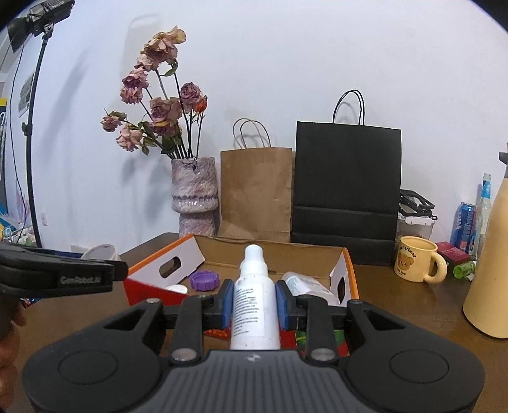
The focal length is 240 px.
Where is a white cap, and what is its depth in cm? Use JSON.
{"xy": [254, 264], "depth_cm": 15.0}
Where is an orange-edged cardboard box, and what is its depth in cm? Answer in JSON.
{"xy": [329, 264], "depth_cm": 45.5}
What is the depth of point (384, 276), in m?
0.466
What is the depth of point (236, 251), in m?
0.505
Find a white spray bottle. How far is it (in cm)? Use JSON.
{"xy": [254, 328], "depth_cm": 10.1}
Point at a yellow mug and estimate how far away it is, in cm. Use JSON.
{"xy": [417, 254], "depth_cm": 41.2}
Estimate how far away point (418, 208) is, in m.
0.459
